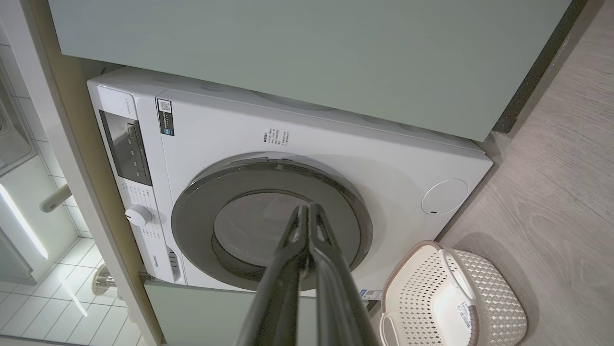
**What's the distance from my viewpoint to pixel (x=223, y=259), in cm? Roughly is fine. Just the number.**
65

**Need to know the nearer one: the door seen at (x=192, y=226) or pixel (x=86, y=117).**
pixel (x=86, y=117)

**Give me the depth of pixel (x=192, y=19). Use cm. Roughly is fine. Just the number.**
34

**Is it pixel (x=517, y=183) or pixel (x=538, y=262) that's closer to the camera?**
pixel (x=538, y=262)

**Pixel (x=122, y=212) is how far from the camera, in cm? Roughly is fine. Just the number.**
60

